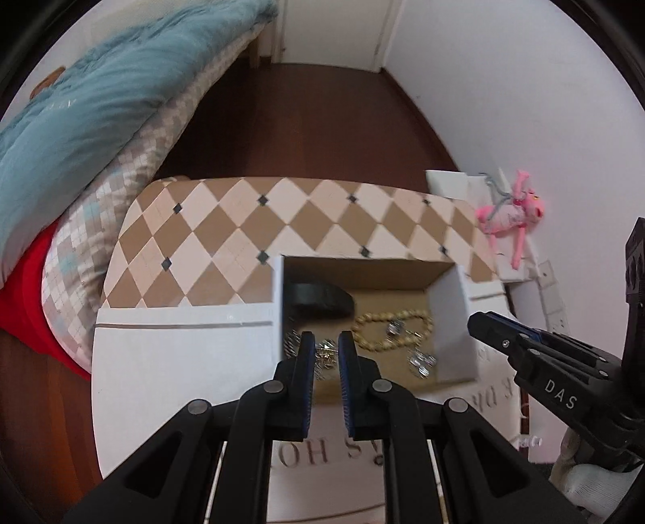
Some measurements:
Where along the depth axis is the spot at pixel (367, 410), counting from the camera (cm)? Reply in plain English.
The photo places the spot at pixel (367, 410) at a depth of 7.0 cm.
Distance of the spot at pixel (455, 249) relative to the spot at pixel (218, 286) (cm)? Reply in plain English.
A straight line from the spot at pixel (218, 286) to the spot at pixel (455, 249) would be 31.8 cm long.
How far from the camera would you say the spot at pixel (269, 418) is (cm)? Reply in plain English.
The distance between the lens and the spot at pixel (269, 418) is 6.3 cm.
In the actual world, the spot at pixel (269, 418) is how far from the spot at pixel (221, 387) (cm)? Reply in plain English.
From the spot at pixel (269, 418) to the spot at pixel (221, 387) it is 18.4 cm.
